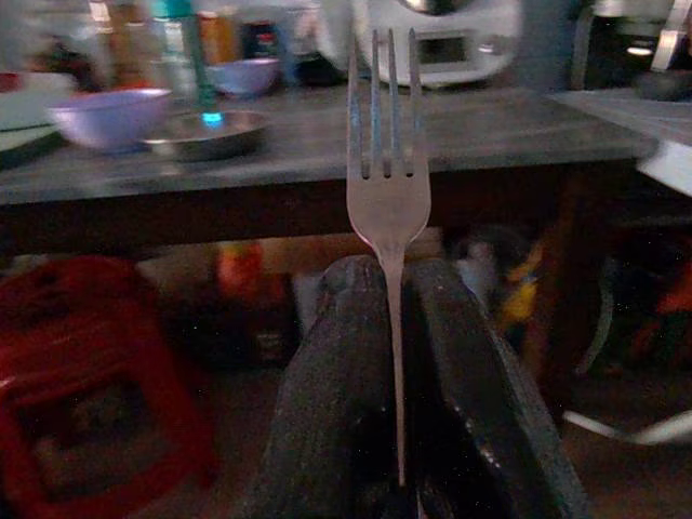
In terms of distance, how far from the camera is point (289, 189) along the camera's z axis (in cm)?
46.5

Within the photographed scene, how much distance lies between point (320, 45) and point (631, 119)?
0.65m

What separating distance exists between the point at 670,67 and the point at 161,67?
2.734 feet

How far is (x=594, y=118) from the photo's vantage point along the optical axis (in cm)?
53.4

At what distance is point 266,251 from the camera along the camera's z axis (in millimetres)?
1035

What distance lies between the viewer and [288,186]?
18.21 inches

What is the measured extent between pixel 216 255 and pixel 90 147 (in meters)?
0.58

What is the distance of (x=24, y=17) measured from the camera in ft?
3.29

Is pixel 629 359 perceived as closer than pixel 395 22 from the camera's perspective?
No

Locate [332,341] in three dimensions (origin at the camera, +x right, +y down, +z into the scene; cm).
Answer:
(-0.2, 1.3, 6.7)

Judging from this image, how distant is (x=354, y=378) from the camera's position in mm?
60

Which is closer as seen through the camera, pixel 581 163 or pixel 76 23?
pixel 581 163

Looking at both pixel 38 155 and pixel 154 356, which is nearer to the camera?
pixel 38 155

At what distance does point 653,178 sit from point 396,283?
538 mm

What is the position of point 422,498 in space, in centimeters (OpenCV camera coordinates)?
(1.2, 3.9, 6.9)

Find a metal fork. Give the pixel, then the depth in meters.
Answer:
(387, 184), 0.114 meters

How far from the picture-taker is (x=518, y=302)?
3.007 feet

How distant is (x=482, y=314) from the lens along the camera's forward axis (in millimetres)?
75
